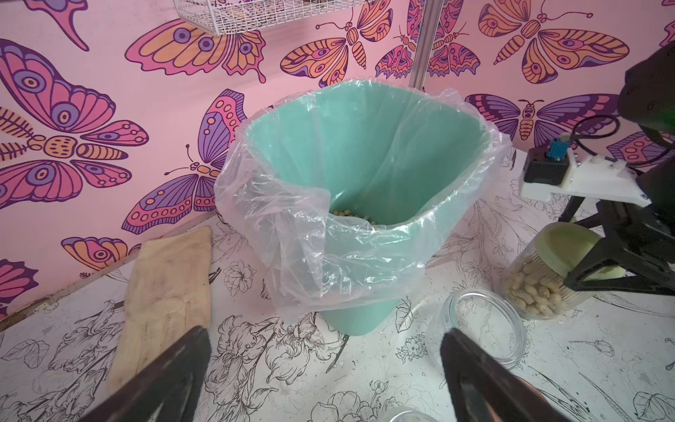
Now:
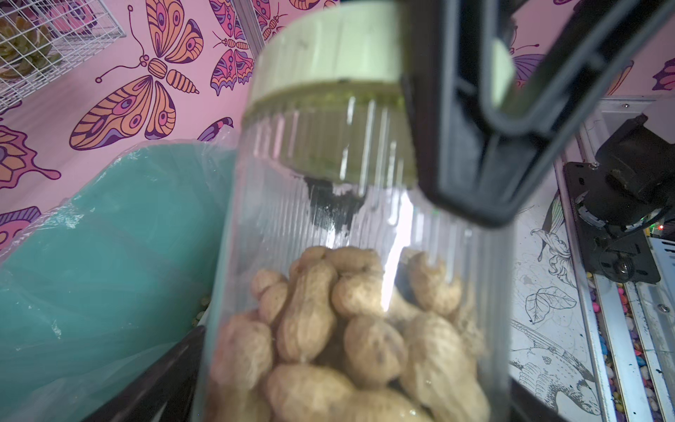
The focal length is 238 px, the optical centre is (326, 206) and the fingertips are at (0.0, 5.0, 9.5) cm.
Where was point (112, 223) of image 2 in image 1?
[320, 122]
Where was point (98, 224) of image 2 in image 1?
[316, 117]
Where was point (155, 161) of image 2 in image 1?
[366, 94]
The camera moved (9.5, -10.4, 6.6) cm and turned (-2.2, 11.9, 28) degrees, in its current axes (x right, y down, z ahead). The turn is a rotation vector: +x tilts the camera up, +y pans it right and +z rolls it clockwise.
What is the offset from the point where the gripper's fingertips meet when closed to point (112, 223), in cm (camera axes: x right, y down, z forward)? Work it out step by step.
In image 1: (320, 122)
Lens distortion: small
Corrected for the turn = (320, 122) rotated by (2.2, -11.9, -28) degrees = (227, 134)
Disparity in x = 227 − 112 = 115 px
Pixels from centre = 227 − 326 = -99 px
Depth = (focal length × move right − pixels from centre × move ahead) ÷ disparity = (238 × 9.5 − (-99) × 6.6) ÷ 115 = (2261 − (-653.4)) ÷ 115 = 2914.4 ÷ 115 = 25.3 cm
Right of the camera ≈ -22.8 cm
Down from the camera ≈ 1.6 cm
Offset = (right, down, depth) − fingertips = (-22.8, 1.6, 25.3) − (0.0, 5.0, 9.5) = (-22.8, -3.4, 15.8) cm
Would closing now pinch that exact spot? no
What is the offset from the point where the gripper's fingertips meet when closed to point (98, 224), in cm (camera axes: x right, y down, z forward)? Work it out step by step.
In image 1: (316, 117)
Lens distortion: small
Corrected for the turn = (316, 117) rotated by (2.2, -11.9, -28) degrees = (220, 131)
Disparity in x = 220 − 98 = 122 px
Pixels from centre = 220 − 326 = -106 px
Depth = (focal length × move right − pixels from centre × move ahead) ÷ disparity = (238 × 9.5 − (-106) × 6.6) ÷ 122 = (2261 − (-699.6)) ÷ 122 = 2960.6 ÷ 122 = 24.3 cm
Right of the camera = (x − centre x) × depth ÷ focal length = (98 − 326) × 24.3 ÷ 238 = -23.3 cm
Down from the camera = (y − centre y) × depth ÷ focal length = (224 − 206) × 24.3 ÷ 238 = 1.8 cm
Offset = (right, down, depth) − fingertips = (-23.3, 1.8, 24.3) − (0.0, 5.0, 9.5) = (-23.3, -3.2, 14.8) cm
Would closing now pinch that exact spot? no
